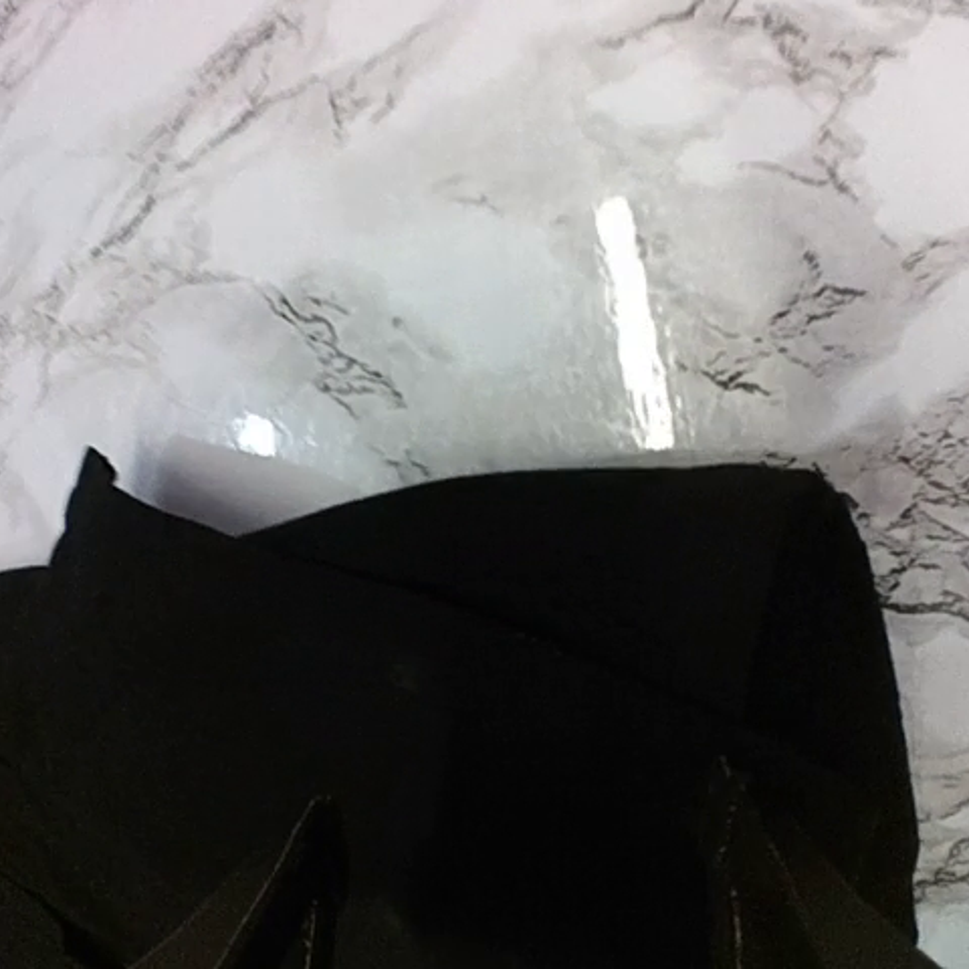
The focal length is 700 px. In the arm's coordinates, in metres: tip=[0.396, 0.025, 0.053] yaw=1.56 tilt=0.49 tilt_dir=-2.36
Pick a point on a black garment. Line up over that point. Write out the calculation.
Black garment: pixel (509, 675)
Where the gripper would land: (558, 752)
Offset right in the picture ≈ -0.009 m
Offset up in the picture ≈ 0.014 m
Picture right, in the arm's axes = (cos(yaw), sin(yaw)) = (cos(1.56), sin(1.56)) = (0.011, 1.000)
Picture up, in the arm's axes = (-sin(yaw), cos(yaw)) = (-1.000, 0.011)
Move = offset right · picture right + offset up · picture up = -0.009 · (0.011, 1.000) + 0.014 · (-1.000, 0.011) = (-0.014, -0.009) m
Target = tip + move = (0.396, 0.025) + (-0.014, -0.009) = (0.382, 0.016) m
Distance to move = √((-0.014)² + (-0.009)²) = 0.017 m
Already lined up (within 0.02 m)? 0.017 < 0.02, so yes
